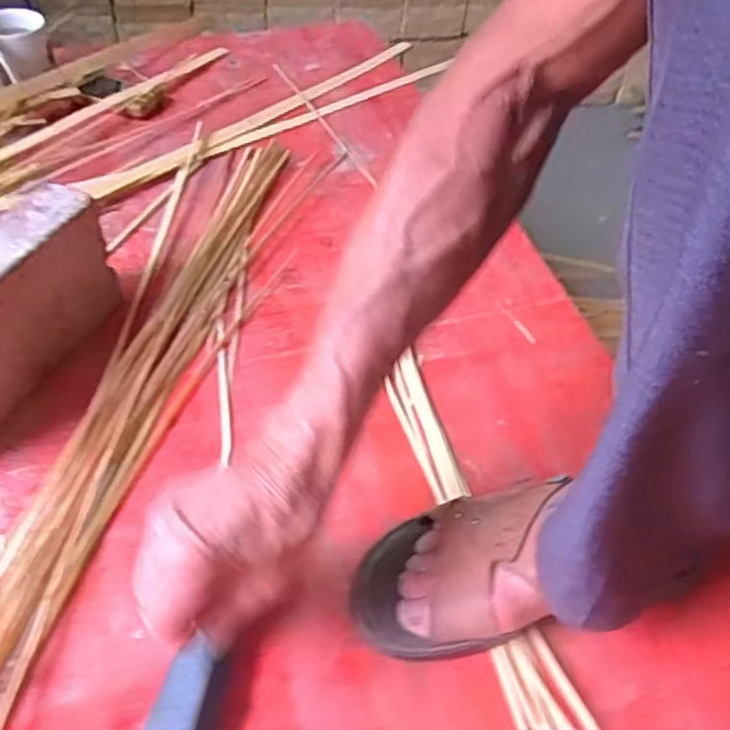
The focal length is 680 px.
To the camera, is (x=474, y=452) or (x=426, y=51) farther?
(x=426, y=51)

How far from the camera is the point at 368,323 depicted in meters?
0.361

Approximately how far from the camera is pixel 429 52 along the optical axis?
1.916 m

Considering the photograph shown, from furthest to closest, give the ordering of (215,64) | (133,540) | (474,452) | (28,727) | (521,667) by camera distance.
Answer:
(215,64)
(474,452)
(133,540)
(521,667)
(28,727)

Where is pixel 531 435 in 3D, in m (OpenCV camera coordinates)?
(0.142, 0.062, 0.572)

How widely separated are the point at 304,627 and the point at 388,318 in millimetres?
224

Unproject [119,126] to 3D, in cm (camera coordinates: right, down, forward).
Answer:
(-29.4, -28.2, 85.2)

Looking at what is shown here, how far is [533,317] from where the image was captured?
67.3 cm

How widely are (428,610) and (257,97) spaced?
2.422 ft

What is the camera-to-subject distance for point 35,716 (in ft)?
1.279

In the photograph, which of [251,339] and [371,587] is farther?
[251,339]

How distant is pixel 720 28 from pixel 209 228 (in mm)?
610

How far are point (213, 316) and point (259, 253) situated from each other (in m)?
0.107

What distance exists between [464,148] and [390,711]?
33.6 centimetres

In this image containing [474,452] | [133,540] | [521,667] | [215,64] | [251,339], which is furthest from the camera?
[215,64]

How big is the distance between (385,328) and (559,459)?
262 mm

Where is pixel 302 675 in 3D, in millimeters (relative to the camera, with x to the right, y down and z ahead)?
(-40, 203, 425)

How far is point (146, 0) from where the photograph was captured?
1.700 meters

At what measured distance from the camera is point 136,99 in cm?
87.8

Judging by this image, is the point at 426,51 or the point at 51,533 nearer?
the point at 51,533

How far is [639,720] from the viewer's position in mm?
419

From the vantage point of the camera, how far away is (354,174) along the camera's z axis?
815mm

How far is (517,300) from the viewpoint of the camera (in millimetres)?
685
